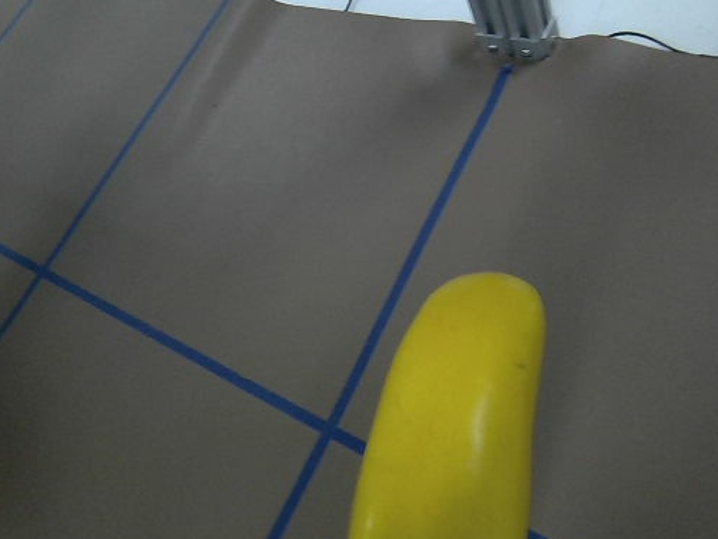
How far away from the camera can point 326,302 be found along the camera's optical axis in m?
0.560

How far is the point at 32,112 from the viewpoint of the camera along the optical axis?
86.4 centimetres

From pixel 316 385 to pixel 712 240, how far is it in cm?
31.1

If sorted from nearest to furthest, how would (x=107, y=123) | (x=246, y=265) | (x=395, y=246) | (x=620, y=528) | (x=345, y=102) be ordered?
(x=620, y=528), (x=395, y=246), (x=246, y=265), (x=345, y=102), (x=107, y=123)

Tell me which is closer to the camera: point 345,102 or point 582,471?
point 582,471

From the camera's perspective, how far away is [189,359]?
23.24 inches

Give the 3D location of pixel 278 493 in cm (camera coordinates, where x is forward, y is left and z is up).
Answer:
(50.3, 6.1, -16.9)

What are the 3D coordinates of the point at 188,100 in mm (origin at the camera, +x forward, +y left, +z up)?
(751, 195, 193)

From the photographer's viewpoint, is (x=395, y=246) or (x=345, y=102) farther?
(x=345, y=102)

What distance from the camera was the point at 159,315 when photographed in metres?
0.627

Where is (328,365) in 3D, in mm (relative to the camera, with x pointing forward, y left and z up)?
(534, 25, -77)

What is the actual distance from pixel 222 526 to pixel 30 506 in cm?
20.2

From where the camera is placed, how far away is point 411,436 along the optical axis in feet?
0.461

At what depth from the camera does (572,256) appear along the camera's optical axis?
0.492 meters

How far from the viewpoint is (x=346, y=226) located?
0.586 metres

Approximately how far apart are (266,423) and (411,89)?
335mm

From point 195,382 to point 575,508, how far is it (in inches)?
12.78

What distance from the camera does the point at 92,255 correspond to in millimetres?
701

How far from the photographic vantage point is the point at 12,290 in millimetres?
725

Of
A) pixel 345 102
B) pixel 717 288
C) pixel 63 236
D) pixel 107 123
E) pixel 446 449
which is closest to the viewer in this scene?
pixel 446 449

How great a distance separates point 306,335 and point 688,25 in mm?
492

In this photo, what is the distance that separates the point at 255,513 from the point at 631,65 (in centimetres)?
47.0

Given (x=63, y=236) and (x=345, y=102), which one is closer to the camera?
(x=345, y=102)
